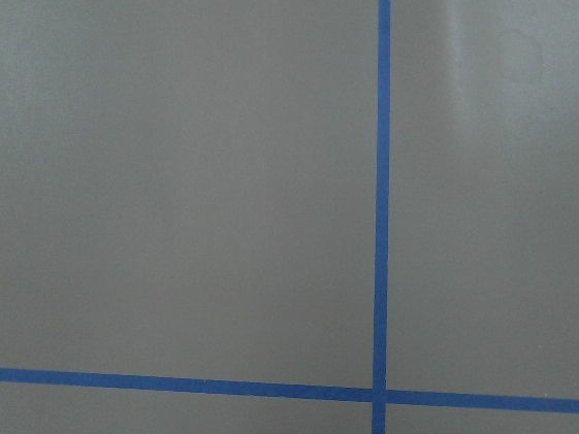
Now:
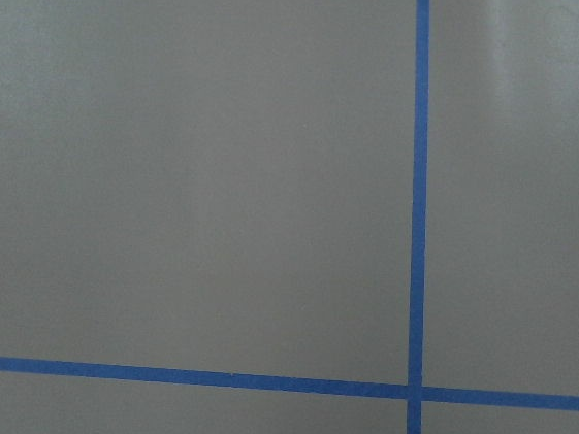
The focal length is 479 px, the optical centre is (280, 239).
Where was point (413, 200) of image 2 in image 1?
[376, 212]
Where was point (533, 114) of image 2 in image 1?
[487, 131]
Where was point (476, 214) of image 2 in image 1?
[435, 225]
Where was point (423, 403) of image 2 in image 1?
[387, 406]
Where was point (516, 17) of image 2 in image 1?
[471, 39]
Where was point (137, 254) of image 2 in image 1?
[115, 266]
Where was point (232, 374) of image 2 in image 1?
[206, 381]
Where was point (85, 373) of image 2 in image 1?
[64, 382]
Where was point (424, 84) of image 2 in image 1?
[386, 103]
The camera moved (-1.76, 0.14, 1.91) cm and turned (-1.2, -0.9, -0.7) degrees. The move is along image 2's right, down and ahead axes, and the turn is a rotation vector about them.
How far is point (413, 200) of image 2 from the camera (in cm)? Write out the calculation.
Same point in image 1: (376, 212)
Lens distortion: small
Corrected for the turn = (376, 212) rotated by (1.2, 0.9, 0.7) degrees = (384, 203)
Shift in x = 384 - 413 = -29 px
Pixels from centre = 384 - 280 = 104 px
Depth = (focal length * move right - pixels from centre * move ahead) / shift = (479 * (-1.76) - 104 * 1.91) / (-29) = (-843.04 - 198.64) / (-29) = -1041.68 / (-29) = 35.9 cm
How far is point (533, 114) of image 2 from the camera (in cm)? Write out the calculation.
Same point in image 1: (487, 131)
Lens distortion: small
Corrected for the turn = (487, 131) rotated by (1.2, 0.9, 0.7) degrees = (498, 122)
Shift in x = 498 - 533 = -35 px
Pixels from centre = 498 - 280 = 218 px
Depth = (focal length * move right - pixels from centre * move ahead) / shift = (479 * (-1.76) - 218 * 1.91) / (-35) = (-843.04 - 416.38) / (-35) = -1259.42 / (-35) = 36.0 cm
